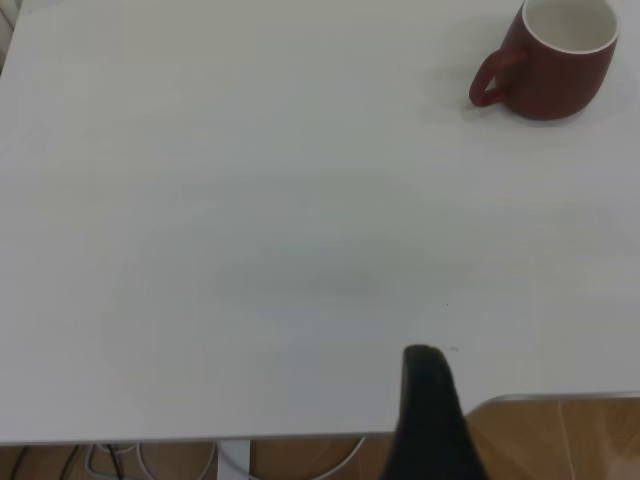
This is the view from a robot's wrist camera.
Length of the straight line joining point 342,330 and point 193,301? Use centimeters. 12.4 centimeters
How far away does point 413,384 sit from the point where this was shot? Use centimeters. 11.7 centimeters
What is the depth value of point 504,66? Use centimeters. 51.5 centimeters
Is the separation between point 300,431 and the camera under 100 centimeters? Yes
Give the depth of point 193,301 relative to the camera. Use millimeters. 502 millimeters
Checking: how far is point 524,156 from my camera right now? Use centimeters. 55.1 centimeters
